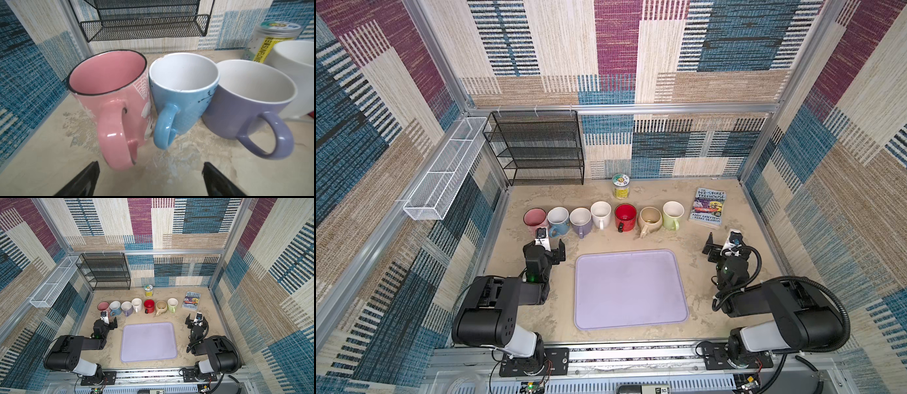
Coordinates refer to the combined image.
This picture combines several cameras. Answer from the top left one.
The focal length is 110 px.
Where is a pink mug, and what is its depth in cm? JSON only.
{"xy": [108, 94], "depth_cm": 9.1}
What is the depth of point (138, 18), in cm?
37.4
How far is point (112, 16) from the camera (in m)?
0.375
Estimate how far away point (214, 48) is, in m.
0.424
